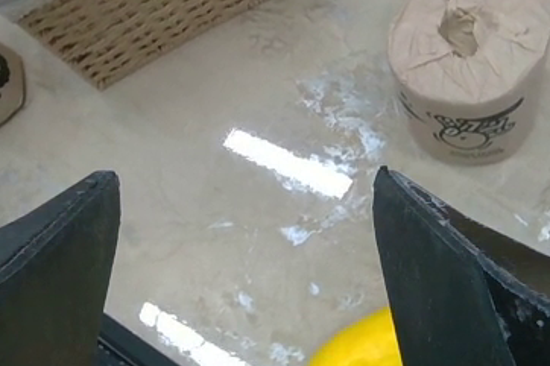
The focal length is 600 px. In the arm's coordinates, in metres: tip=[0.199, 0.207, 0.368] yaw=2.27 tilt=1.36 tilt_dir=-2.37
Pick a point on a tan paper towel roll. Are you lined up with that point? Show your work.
Tan paper towel roll: at (468, 40)
Going straight down, the gripper lands at: (411, 333)
Gap right in the image ≈ 0.073 m
Gap up in the image ≈ 0.170 m
Image right, in the arm's axes = (cos(yaw), sin(yaw)) = (cos(2.27), sin(2.27)) = (-0.644, 0.765)
Image up, in the arm's axes = (-sin(yaw), cos(yaw)) = (-0.765, -0.644)
Move = gap right * image right + gap up * image up = 0.073 * (-0.644, 0.765) + 0.170 * (-0.765, -0.644) = (-0.177, -0.054) m
Goal = tip + move = (0.199, 0.207) + (-0.177, -0.054) = (0.022, 0.153) m
Distance to move = sqrt((-0.177)^2 + (-0.054)^2) = 0.185 m
Lined up (within 0.02 m)? 0.185 >= 0.02, so no
